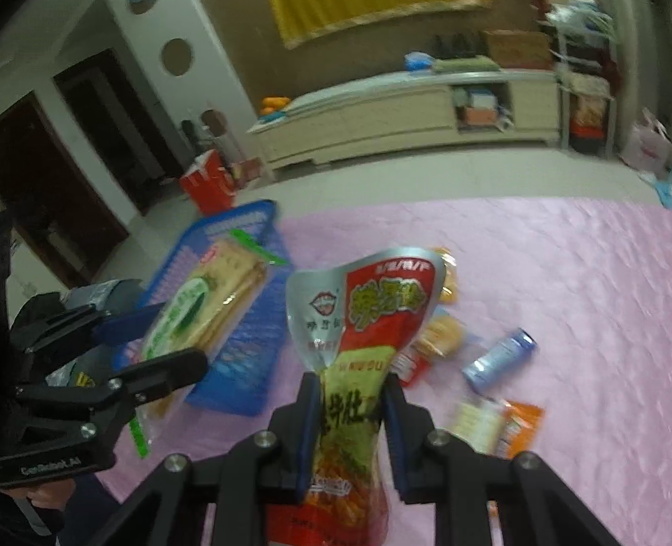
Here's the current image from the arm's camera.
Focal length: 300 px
| distance between the cracker packet at [201, 309] and the red box at [206, 186] | 65.9 in. |
| shallower of the pink cloth at [570, 275] and the red-and-silver snack bag at [359, 344] | The red-and-silver snack bag. |
| extra depth of the point at [243, 70] over the long cabinet at [398, 113] | 9.9 in. |
